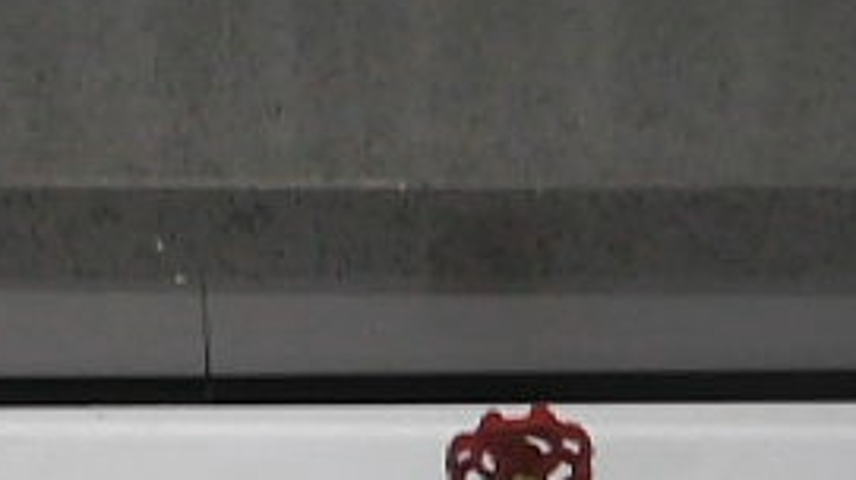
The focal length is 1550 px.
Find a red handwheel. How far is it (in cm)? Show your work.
Location: (538, 446)
Opposite edges: (447, 465), (592, 449)
Apparent size = √((592 - 447)² + (465 - 449)²) = 146 px
Physical size ≈ 5.0 cm
Distance from the camera = focal length × physical size / apparent size = 1550 × 5.0 / 146 = 53.1 cm
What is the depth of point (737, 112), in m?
0.59
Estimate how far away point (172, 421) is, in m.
0.60
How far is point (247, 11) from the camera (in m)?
0.68
